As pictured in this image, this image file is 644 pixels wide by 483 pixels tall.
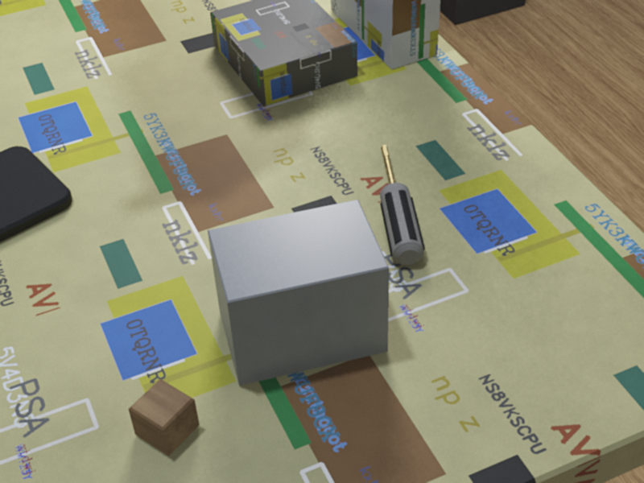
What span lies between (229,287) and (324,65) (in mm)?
248

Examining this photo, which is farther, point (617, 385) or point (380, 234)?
point (380, 234)

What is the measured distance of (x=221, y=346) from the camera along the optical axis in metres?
0.507

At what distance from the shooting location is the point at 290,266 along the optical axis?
0.462 m

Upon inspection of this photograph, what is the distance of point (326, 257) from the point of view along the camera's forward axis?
1.529 feet

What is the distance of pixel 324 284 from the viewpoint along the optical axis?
456 millimetres

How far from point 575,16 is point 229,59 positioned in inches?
66.73

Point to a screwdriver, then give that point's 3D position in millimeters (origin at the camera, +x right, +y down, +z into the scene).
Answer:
(400,218), at (42, -12, 546)

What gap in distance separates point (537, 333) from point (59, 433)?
237 mm

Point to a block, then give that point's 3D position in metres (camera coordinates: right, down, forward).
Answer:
[300, 291], at (-0.010, 0.022, 0.455)

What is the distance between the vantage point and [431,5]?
0.661 metres

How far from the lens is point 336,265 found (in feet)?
1.515

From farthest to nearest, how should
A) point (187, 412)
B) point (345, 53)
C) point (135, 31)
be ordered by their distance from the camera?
point (135, 31), point (345, 53), point (187, 412)

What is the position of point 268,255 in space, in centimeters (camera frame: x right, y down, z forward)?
(-2.5, 0.7, 46.8)

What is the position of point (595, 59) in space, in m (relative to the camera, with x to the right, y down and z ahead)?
(0.566, -0.376, 2.094)

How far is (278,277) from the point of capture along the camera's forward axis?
0.457 metres

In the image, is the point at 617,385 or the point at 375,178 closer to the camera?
the point at 617,385

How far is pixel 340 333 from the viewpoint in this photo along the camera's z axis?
482mm

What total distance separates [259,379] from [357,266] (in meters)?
0.077
